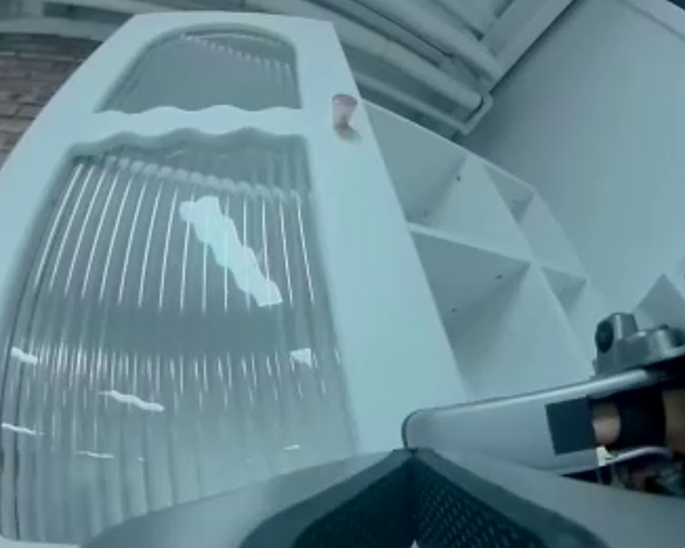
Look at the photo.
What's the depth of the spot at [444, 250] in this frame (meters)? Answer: 0.432 meters
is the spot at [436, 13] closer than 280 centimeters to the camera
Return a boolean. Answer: True
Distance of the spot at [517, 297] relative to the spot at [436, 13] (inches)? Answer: 55.3 inches
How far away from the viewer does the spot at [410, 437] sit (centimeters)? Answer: 11.8 centimeters
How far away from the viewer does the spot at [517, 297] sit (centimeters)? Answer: 52.7 centimeters
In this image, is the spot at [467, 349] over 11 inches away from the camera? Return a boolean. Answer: True
